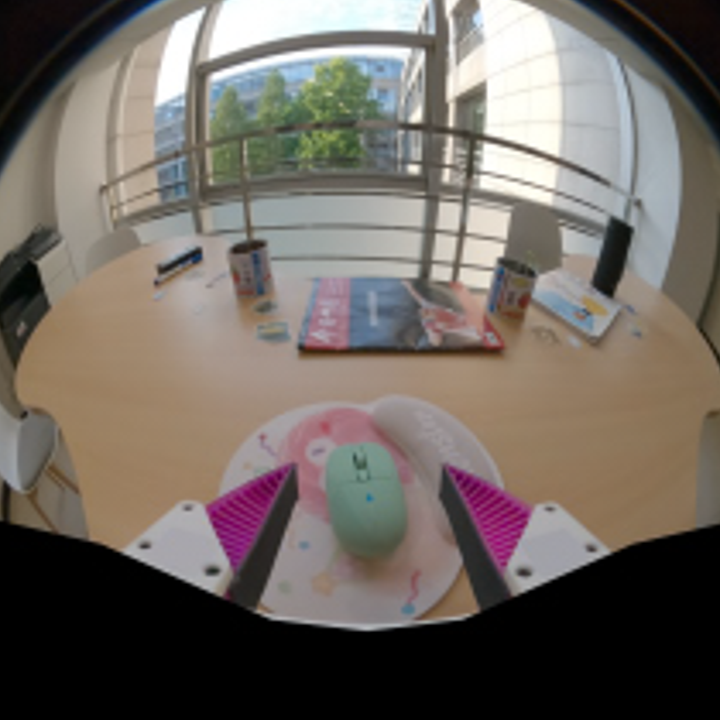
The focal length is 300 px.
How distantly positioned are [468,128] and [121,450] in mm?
1964

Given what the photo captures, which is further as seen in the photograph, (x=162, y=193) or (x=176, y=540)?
(x=162, y=193)

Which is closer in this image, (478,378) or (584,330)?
(478,378)

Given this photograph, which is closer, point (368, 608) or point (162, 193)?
point (368, 608)

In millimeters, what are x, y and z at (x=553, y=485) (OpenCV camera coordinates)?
(191, 125, 231)

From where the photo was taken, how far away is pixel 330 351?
15.13 inches

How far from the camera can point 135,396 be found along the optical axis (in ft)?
1.035

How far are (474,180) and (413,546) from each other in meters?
1.848

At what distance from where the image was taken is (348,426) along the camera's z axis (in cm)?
29.1

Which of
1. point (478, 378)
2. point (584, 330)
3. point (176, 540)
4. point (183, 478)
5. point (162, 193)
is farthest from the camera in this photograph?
point (162, 193)

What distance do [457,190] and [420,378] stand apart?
5.361 ft

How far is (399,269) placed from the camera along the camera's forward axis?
1895mm

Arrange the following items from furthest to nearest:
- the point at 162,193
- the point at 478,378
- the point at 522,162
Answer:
1. the point at 162,193
2. the point at 522,162
3. the point at 478,378

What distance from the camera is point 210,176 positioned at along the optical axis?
1541 millimetres

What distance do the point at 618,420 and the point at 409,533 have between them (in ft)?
1.062

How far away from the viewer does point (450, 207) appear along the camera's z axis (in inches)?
62.45

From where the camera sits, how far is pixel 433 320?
428 mm

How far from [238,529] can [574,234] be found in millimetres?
2481

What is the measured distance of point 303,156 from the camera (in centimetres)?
146.2

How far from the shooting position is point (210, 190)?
1.603m

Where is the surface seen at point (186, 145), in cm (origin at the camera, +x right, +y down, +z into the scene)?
(-115.9, -141.1, 131.5)

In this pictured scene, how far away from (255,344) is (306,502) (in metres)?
0.238

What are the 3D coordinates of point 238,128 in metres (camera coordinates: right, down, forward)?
(-0.781, -1.456, 1.331)
